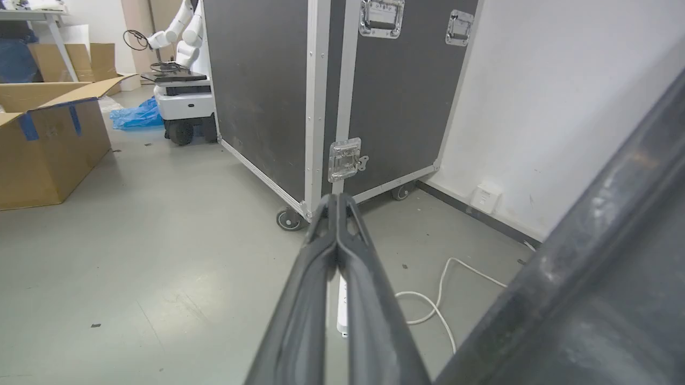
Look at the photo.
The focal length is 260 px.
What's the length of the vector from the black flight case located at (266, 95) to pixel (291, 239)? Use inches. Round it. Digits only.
20
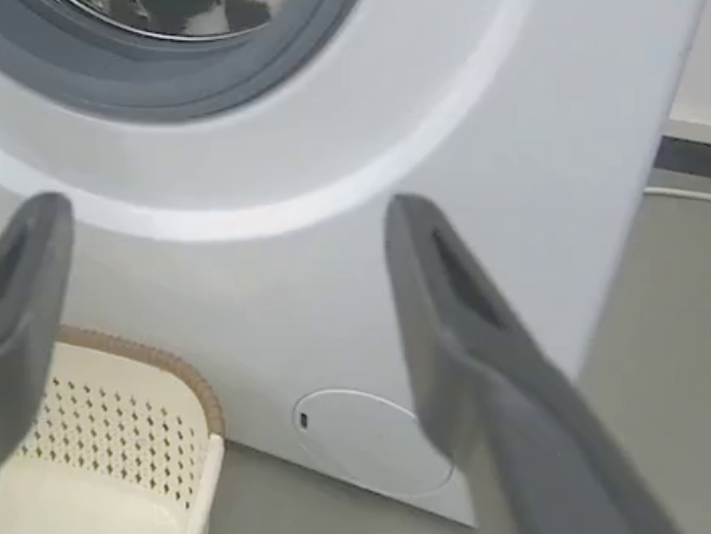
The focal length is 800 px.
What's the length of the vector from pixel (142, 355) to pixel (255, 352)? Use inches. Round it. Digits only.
3
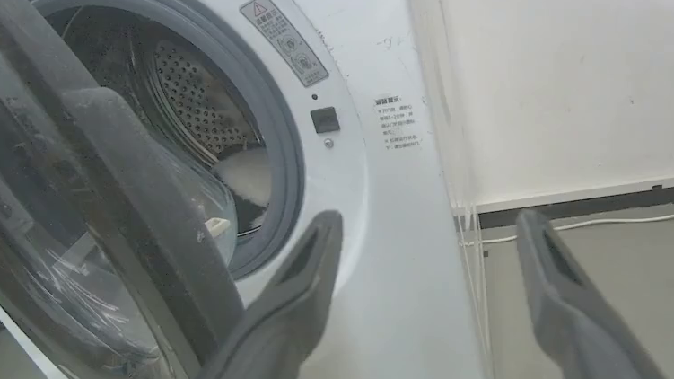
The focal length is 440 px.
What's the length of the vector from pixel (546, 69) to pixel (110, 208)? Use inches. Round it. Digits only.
32
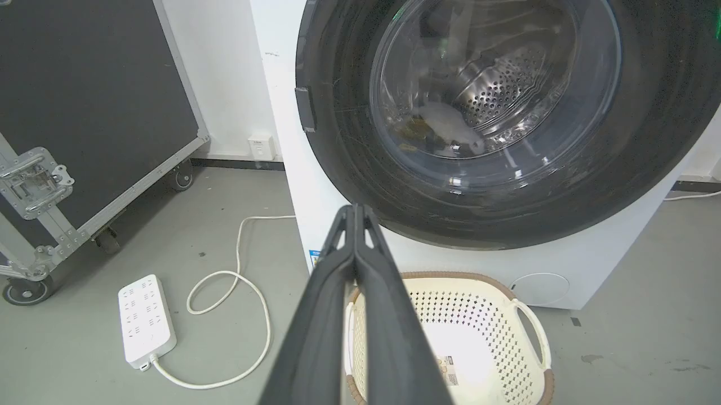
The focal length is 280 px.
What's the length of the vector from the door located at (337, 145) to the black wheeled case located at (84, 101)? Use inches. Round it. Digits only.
29
